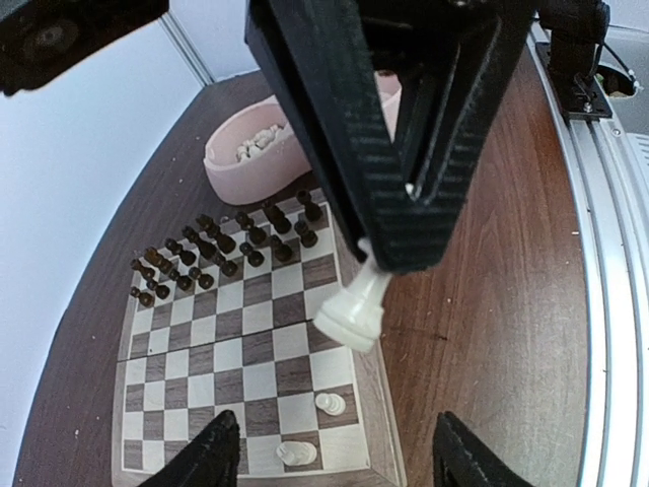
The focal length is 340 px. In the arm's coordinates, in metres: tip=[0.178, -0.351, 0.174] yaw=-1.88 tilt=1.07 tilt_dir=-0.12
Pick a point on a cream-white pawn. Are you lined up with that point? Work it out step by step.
Cream-white pawn: at (296, 454)
Going straight down, the gripper lands at: (411, 447)
Offset right in the picture ≈ -0.066 m
Offset up in the picture ≈ -0.004 m
Picture right, in the arm's axes = (cos(yaw), sin(yaw)) = (cos(-1.88), sin(-1.88)) = (-0.304, -0.953)
Picture up, in the arm's axes = (-sin(yaw), cos(yaw)) = (0.953, -0.304)
Move = offset right × picture right + offset up × picture up = -0.066 × (-0.304, -0.953) + (-0.004) × (0.953, -0.304) = (0.016, 0.064) m
Target = tip + move = (0.178, -0.351) + (0.016, 0.064) = (0.194, -0.287) m
Distance to move = √(0.016² + 0.064²) = 0.066 m
Lined up (within 0.02 m)? 0.066 ≥ 0.02, so no
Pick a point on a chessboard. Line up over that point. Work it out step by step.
Chessboard: at (237, 345)
Going straight down, the gripper lands at: (411, 447)
Offset right in the picture ≈ -0.139 m
Offset up in the picture ≈ 0.087 m
Picture right, in the arm's axes = (cos(yaw), sin(yaw)) = (cos(-1.88), sin(-1.88)) = (-0.304, -0.953)
Picture up, in the arm's axes = (-sin(yaw), cos(yaw)) = (0.953, -0.304)
Move = offset right × picture right + offset up × picture up = -0.139 × (-0.304, -0.953) + 0.087 × (0.953, -0.304) = (0.125, 0.106) m
Target = tip + move = (0.178, -0.351) + (0.125, 0.106) = (0.303, -0.245) m
Distance to move = √(0.125² + 0.106²) = 0.164 m
Lined up already (within 0.02 m)? 0.164 ≥ 0.02, so no
